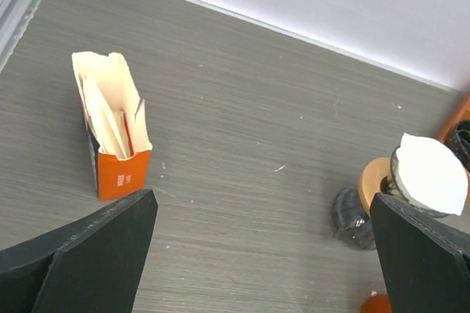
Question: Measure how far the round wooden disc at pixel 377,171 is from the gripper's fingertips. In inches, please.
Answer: 16.6

